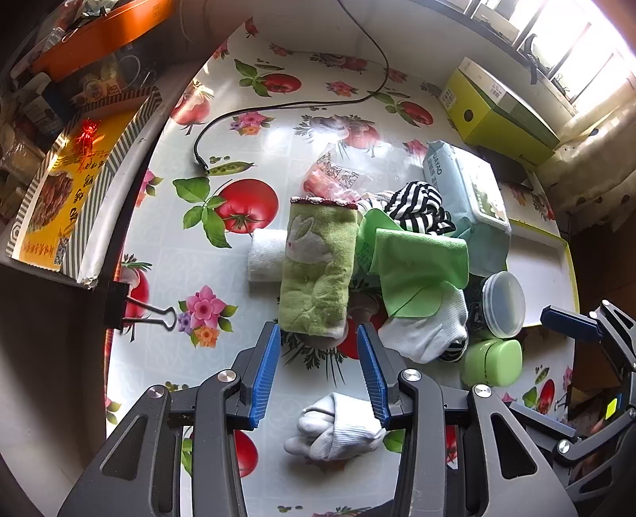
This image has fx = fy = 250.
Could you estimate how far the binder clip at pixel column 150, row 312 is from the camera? 19.9 cm
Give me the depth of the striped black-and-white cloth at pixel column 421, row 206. 20.3 cm
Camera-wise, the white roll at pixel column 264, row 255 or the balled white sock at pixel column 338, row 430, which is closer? The balled white sock
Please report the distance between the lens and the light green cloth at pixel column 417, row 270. 20.2 cm
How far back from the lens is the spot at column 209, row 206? 24.0 cm
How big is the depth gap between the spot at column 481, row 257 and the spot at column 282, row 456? 5.4 cm
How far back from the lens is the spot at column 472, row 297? 22.8 cm
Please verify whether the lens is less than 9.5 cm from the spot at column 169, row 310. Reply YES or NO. NO
